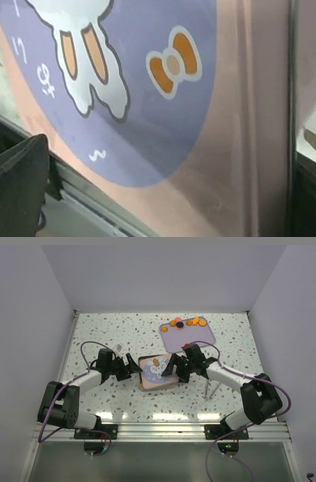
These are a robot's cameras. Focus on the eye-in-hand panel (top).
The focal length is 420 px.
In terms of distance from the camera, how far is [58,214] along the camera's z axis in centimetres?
54.9

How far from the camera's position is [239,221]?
10.8 centimetres

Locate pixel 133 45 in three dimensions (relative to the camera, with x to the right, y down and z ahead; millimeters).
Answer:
(-7, -21, 117)

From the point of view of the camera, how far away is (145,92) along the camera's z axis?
120 millimetres

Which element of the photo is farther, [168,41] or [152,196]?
[152,196]

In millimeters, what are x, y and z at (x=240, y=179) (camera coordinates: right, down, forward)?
(20, 15, 100)

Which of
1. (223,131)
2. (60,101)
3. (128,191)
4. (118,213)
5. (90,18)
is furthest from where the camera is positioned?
(118,213)

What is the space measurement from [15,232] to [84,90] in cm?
5.8

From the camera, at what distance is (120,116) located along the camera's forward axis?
0.456ft

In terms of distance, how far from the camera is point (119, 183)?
160 mm

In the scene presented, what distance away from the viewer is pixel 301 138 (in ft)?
0.700

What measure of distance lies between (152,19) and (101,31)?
27 mm

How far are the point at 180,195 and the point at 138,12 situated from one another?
2.19 inches

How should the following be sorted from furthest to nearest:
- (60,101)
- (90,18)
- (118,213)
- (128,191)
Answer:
(118,213) > (60,101) > (128,191) > (90,18)

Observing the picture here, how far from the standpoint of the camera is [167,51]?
10.6 cm

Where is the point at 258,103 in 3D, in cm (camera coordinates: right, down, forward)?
(2.2, -0.3, 9.2)

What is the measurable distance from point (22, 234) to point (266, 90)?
3.16 inches

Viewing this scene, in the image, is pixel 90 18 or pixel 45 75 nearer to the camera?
pixel 90 18

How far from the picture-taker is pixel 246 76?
0.291 ft

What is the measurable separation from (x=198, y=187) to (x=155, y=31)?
4.4 centimetres

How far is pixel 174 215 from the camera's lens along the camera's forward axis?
0.134 m

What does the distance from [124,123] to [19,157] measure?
36mm

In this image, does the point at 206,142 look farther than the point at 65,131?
No
